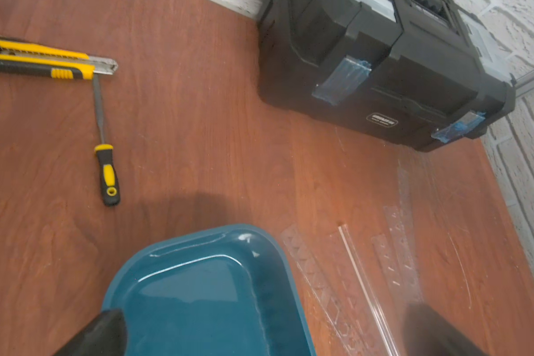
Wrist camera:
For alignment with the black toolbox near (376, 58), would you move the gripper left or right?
Right
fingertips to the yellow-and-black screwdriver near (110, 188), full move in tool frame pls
15.4 centimetres to the left, 7.9 centimetres down and 18.2 centimetres forward
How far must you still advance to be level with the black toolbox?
31.6 centimetres
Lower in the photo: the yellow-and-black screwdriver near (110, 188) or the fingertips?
The fingertips
